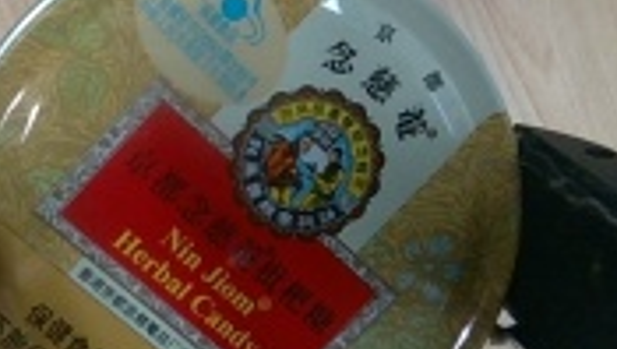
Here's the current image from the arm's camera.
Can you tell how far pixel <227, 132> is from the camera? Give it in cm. about 8.3 cm
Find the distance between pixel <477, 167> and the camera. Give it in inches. about 3.6 in
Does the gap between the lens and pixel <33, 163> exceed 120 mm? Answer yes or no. no
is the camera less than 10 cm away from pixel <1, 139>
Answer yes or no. yes
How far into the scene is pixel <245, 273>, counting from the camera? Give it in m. about 0.086 m
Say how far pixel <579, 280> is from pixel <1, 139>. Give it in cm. about 6.4 cm
